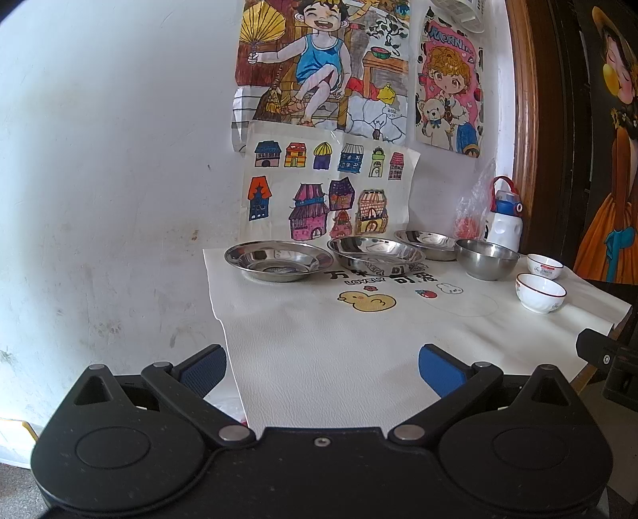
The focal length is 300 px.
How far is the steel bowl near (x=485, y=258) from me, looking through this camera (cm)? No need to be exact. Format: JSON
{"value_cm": 45}
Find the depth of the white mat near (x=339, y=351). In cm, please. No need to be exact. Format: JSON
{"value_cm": 26}
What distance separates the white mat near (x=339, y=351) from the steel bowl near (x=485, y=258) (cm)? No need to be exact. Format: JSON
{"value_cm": 33}
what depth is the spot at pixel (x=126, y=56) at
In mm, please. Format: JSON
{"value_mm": 325}
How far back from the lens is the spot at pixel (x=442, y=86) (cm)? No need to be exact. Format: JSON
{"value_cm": 59}
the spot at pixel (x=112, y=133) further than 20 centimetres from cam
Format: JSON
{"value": true}
